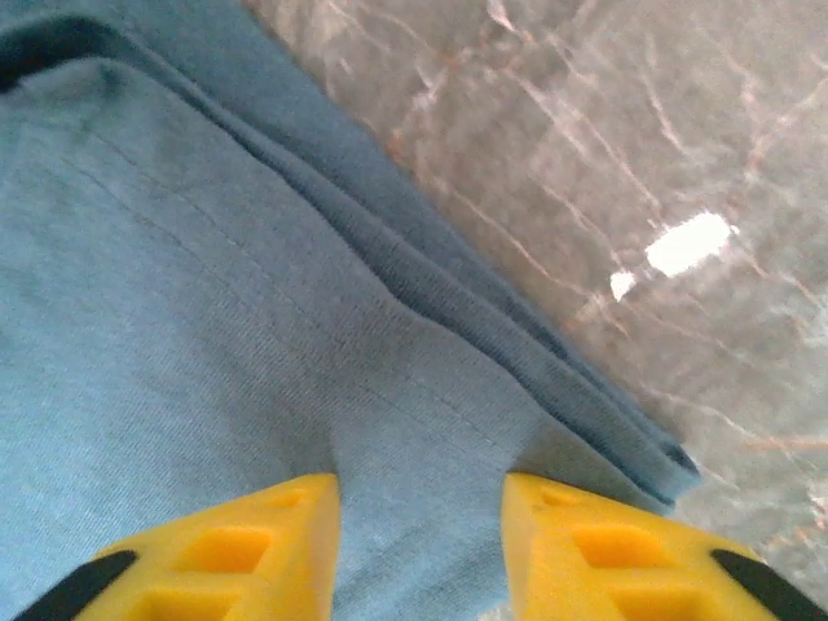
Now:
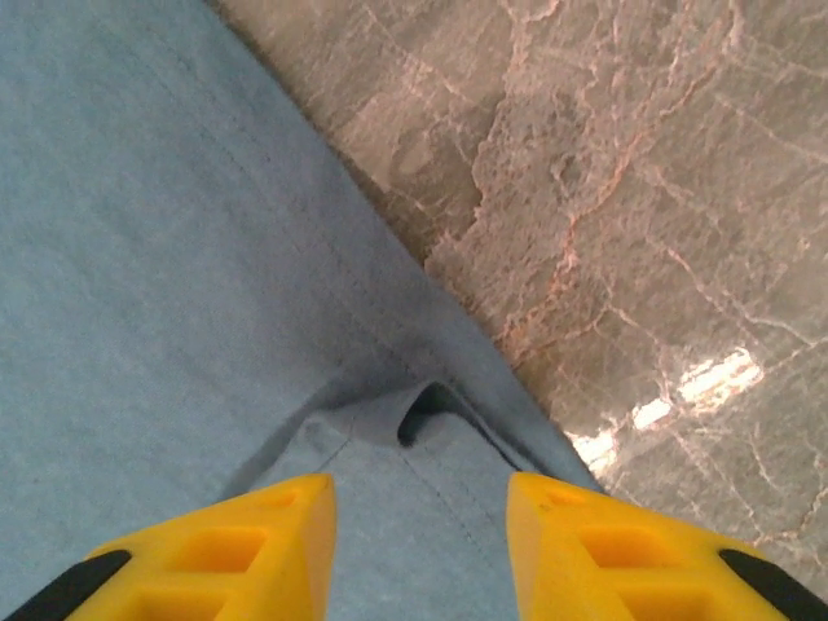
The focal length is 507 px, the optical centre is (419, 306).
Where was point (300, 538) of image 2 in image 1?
on the gripper
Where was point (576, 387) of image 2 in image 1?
[355, 25]
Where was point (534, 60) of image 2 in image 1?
out of view
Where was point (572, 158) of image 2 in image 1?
out of view
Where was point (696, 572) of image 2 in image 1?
on the gripper
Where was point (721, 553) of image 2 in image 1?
on the gripper
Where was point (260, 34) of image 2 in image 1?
out of view
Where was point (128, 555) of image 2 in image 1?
on the gripper
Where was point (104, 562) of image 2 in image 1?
on the gripper
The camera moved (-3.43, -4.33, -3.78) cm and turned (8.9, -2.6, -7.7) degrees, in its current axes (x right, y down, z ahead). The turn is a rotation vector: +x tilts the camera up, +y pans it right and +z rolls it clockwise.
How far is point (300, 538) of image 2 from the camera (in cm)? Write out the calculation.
Same point in image 1: it moves with the camera, so can't triangulate
Depth ≈ 7.0 cm
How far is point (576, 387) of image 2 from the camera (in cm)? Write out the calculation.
Same point in image 1: (355, 25)
Lens distortion: small
Without the rotation = (355, 25) rotated by (-8.9, 2.6, 7.7) degrees = (412, 117)
Parallax in y = 117 − 387 = -270 px
Pixels from centre = 117 − 306 = -189 px
Depth = (focal length × move down − pixels from centre × move ahead) ÷ parallax = (507 × (-4.33) − (-189) × (-3.78)) ÷ (-270) = (-2195.31 − 714.42) ÷ (-270) = -2909.73 ÷ (-270) = 10.8 cm
